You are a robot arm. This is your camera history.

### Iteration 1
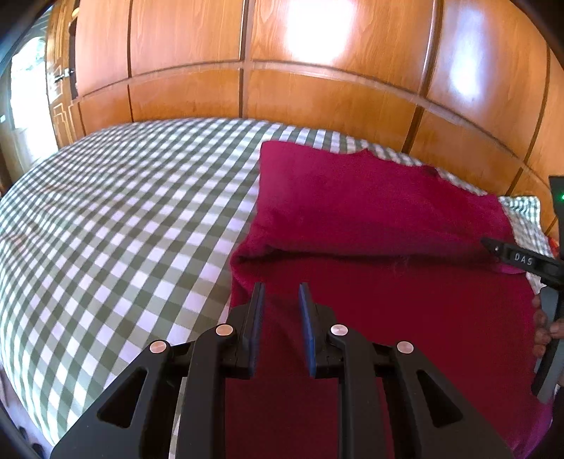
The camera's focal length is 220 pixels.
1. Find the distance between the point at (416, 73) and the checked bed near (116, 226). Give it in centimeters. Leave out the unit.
57.6
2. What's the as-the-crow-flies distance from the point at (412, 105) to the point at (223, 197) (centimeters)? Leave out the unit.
43.6
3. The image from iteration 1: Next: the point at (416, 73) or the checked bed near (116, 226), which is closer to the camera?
checked bed near (116, 226)

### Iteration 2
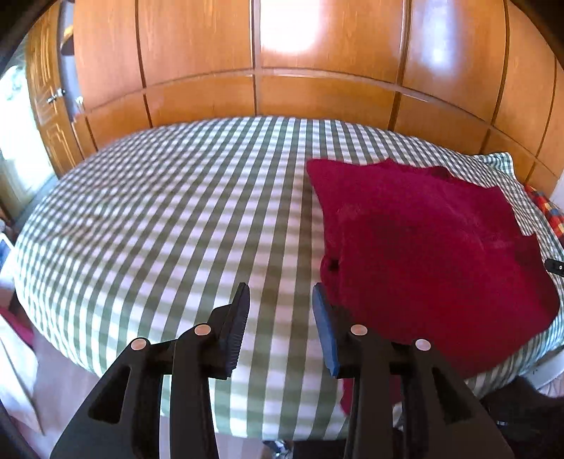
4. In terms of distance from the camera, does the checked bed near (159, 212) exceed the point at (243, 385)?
yes
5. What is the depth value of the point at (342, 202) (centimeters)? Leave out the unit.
25.4
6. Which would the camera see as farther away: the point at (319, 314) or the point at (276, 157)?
point at (276, 157)
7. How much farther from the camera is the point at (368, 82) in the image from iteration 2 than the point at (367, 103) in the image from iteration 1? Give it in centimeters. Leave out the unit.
7.2
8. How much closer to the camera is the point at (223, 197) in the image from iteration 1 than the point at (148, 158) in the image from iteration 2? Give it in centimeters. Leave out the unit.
15.5
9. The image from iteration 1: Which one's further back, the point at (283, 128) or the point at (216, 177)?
point at (283, 128)
